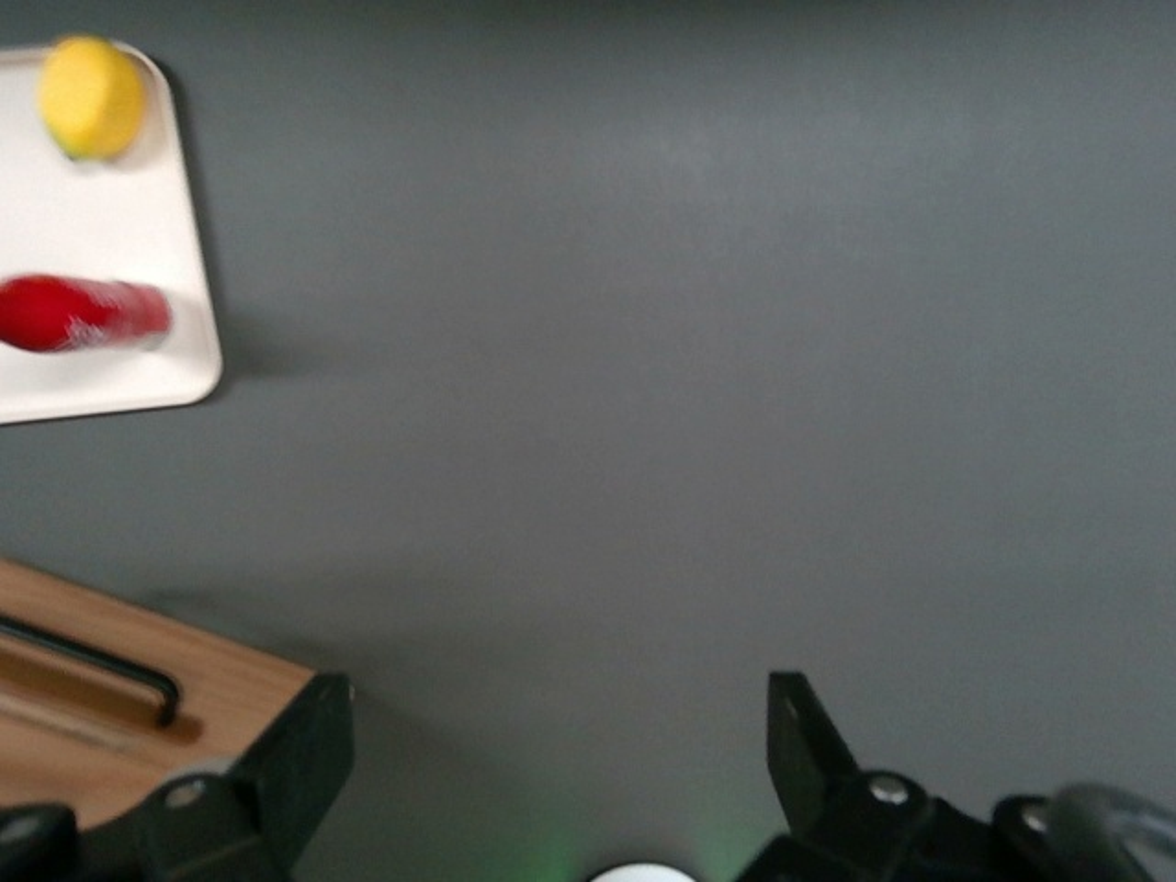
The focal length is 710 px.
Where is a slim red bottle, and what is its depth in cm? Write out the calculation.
Position in the image: (85, 315)
Endpoints: (86, 280), (86, 348)
Size in pixels = 348 - 280 = 68 px
Physical size ≈ 4.4 cm
Depth = focal length × physical size / size in pixels = 710 × 4.4 / 68 = 45.9 cm
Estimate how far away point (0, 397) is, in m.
0.56
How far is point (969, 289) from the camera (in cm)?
59.2
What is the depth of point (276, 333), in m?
0.56
